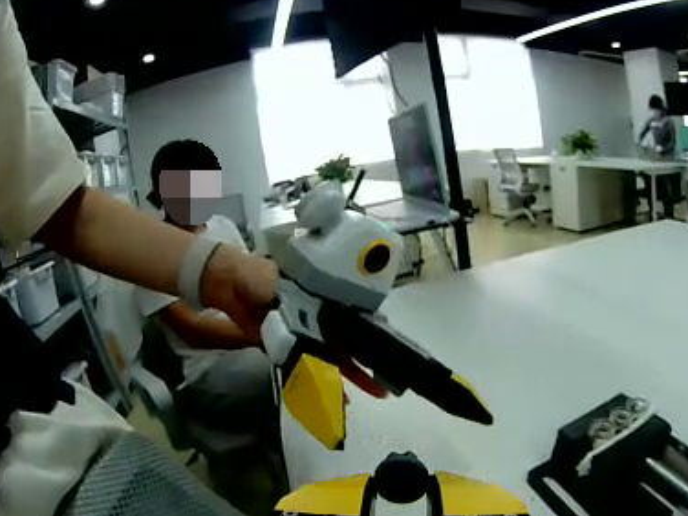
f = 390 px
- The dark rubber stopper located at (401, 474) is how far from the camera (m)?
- 0.106 metres
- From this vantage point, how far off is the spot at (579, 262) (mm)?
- 697 millimetres
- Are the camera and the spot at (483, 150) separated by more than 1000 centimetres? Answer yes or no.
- no
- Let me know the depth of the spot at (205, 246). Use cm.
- 31.6 centimetres
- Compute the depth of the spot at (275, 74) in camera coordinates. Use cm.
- 415.3 centimetres
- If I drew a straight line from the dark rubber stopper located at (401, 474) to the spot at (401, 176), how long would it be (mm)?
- 1024 millimetres
